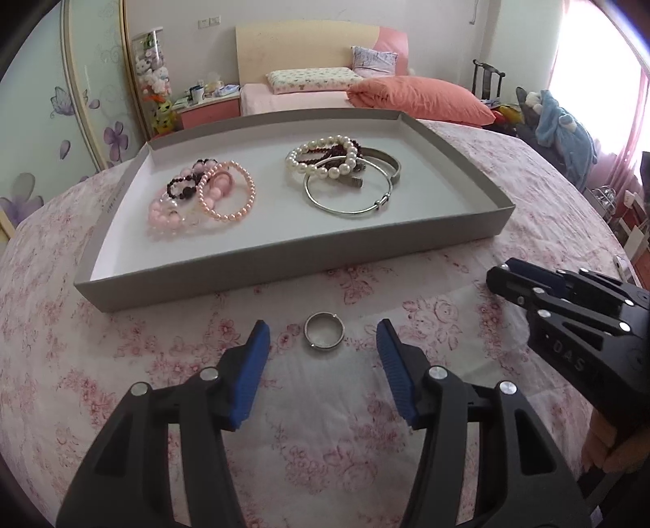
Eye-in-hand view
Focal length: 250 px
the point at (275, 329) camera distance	13 cm
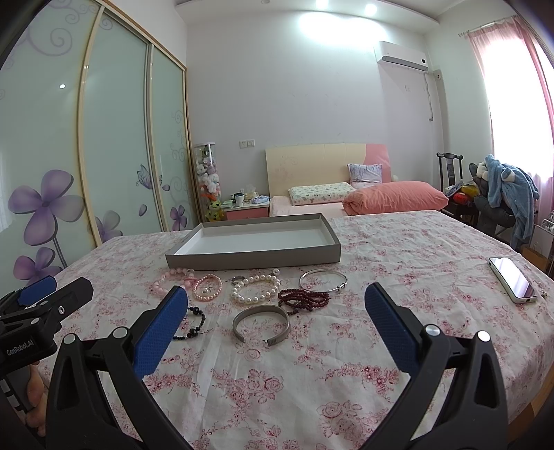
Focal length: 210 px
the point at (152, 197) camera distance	153 cm
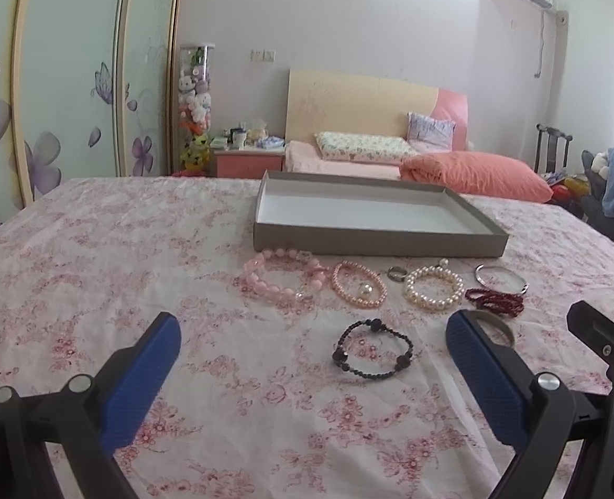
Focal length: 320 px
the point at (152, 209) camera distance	43 cm
